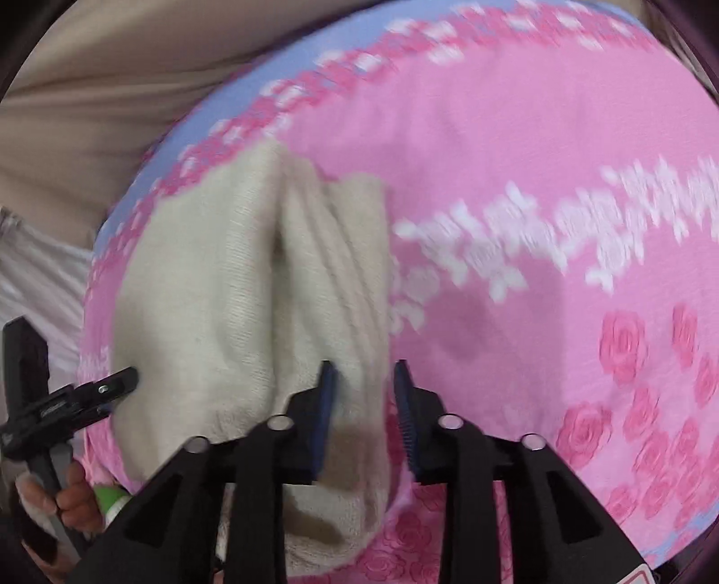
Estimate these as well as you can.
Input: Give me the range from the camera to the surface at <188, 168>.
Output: It's 33.7 cm away.
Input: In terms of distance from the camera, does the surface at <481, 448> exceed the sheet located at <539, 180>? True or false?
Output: false
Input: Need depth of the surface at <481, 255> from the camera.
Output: 14.2 cm.
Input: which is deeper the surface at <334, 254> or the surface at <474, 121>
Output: The more distant is the surface at <474, 121>.
